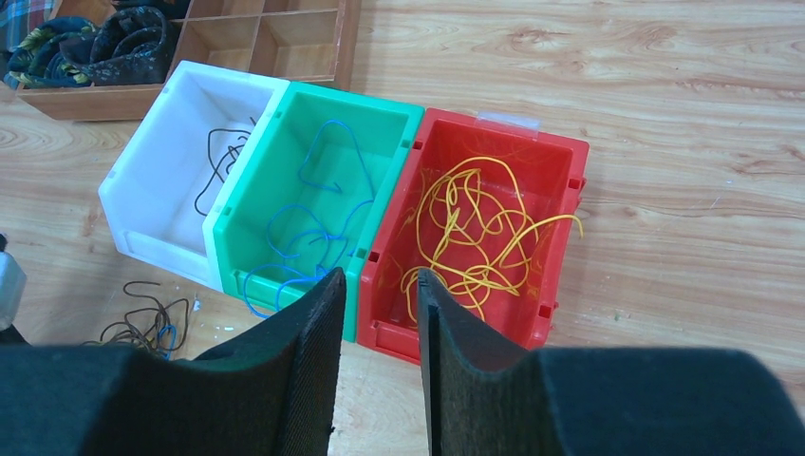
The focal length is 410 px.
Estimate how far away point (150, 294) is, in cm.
38.3
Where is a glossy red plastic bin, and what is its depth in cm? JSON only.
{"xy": [546, 157], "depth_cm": 29.7}
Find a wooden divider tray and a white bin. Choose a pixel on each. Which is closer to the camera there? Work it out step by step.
Wooden divider tray: at (280, 38), depth ≈ 44.7 cm
White bin: at (211, 97), depth ≈ 39.7 cm
Comparison: 39.7 < 44.7
Closer to the camera: white bin
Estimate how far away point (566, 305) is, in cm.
31.7
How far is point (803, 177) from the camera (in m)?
0.32
